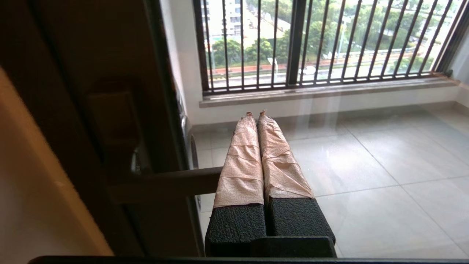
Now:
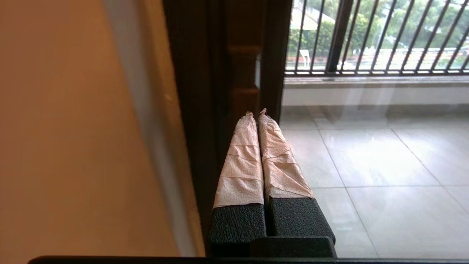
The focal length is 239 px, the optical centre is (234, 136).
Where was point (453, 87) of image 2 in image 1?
[401, 90]
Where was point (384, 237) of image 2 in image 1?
[351, 243]
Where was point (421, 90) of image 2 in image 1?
[375, 95]
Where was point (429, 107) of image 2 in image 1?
[384, 110]
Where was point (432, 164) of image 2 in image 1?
[391, 165]
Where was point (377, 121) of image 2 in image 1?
[339, 127]
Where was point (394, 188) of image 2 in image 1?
[358, 192]
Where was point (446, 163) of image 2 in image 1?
[402, 163]
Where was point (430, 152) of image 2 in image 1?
[388, 154]
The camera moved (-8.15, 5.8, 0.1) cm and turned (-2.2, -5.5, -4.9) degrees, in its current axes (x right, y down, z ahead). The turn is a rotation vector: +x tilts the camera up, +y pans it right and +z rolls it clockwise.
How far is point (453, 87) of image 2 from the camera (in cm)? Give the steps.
Same point in image 1: (401, 90)
Lens distortion: small
Without the rotation = (401, 90) rotated by (2.2, 5.5, 4.9) degrees = (443, 93)
Parallax in x = 443 - 453 = -10 px
Pixels from centre = 443 - 234 = 209 px
Depth = (focal length * move right - pixels from centre * move ahead) / parallax = (239 * (-8.15) - 209 * 0.1) / (-10) = (-1947.85 - 20.9) / (-10) = -1968.75 / (-10) = 196.9 cm
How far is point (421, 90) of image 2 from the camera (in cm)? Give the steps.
Same point in image 1: (375, 95)
Lens distortion: small
Without the rotation = (375, 95) rotated by (2.2, 5.5, 4.9) degrees = (413, 97)
Parallax in x = 413 - 421 = -8 px, too small to triangulate
Depth by eye ~ 198.1 cm
